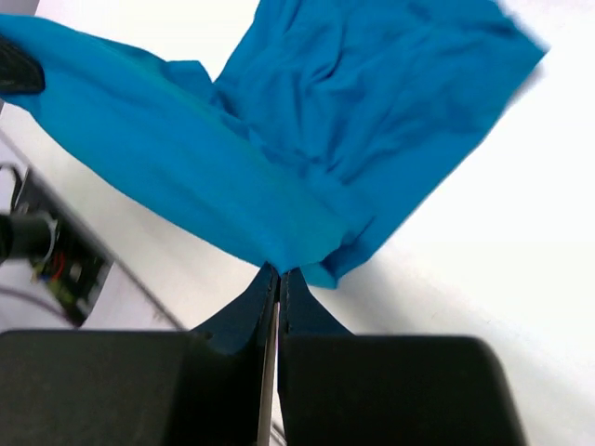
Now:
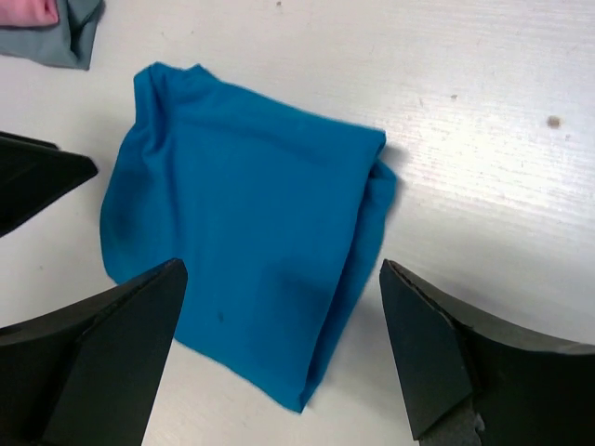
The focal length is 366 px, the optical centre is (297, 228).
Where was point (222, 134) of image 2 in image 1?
out of view
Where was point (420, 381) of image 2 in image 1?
on the gripper
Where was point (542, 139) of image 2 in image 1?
out of view
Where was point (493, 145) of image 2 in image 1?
out of view
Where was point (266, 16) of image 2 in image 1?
out of view
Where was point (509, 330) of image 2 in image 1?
on the gripper
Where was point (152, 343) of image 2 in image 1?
on the gripper
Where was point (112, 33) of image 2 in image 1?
out of view
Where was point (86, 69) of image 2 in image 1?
out of view
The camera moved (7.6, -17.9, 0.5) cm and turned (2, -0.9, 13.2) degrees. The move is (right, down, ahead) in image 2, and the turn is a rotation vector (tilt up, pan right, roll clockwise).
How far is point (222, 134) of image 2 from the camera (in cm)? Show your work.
Match in image 1: out of view, so can't triangulate
Depth ≈ 27.7 cm
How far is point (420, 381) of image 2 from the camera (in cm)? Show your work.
Match in image 1: it moves with the camera, so can't triangulate
Depth ≈ 10.4 cm
